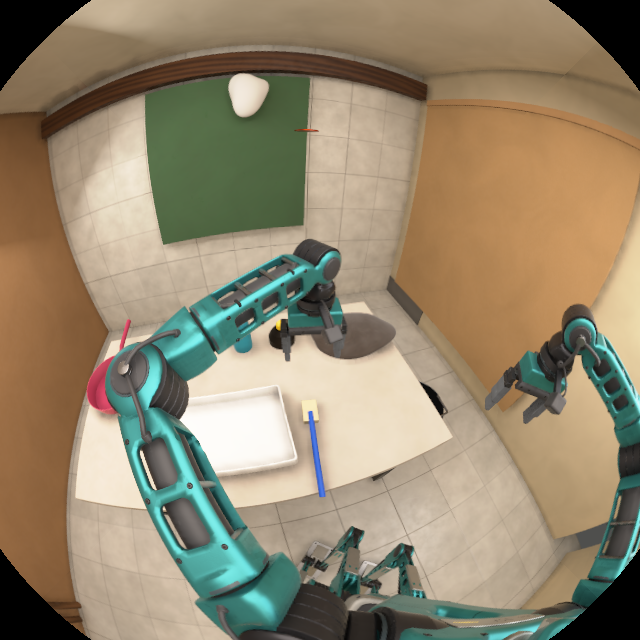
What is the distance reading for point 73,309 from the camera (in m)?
1.220

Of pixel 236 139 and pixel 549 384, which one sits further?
pixel 236 139

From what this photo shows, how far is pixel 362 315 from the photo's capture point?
37.36 inches

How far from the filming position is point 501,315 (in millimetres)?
1121

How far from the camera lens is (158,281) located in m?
1.701

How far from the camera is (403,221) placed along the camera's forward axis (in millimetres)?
2031

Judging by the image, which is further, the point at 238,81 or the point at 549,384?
the point at 238,81

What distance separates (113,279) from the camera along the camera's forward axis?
1.508m

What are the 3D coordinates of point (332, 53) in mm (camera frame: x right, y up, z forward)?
(89, 1905, 911)

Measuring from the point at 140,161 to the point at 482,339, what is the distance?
264.3cm

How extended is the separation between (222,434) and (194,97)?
1850 millimetres

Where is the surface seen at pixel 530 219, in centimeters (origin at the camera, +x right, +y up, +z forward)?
(108.5, 51.8, 80.0)

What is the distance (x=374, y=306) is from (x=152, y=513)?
231.2 cm

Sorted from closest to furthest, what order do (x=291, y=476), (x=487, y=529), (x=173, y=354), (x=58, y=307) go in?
1. (x=173, y=354)
2. (x=291, y=476)
3. (x=487, y=529)
4. (x=58, y=307)

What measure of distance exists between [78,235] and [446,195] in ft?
9.494

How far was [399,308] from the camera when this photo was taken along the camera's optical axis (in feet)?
7.567

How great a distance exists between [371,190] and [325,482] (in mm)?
2013

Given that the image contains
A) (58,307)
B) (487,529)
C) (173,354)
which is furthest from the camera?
(58,307)

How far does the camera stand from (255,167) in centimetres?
135.6

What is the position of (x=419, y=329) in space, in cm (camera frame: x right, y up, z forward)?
(92.7, -8.9, 207.8)

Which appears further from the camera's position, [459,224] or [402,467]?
[459,224]

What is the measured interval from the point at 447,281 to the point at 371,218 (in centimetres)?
88.2

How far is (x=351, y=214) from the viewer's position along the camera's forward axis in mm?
1875
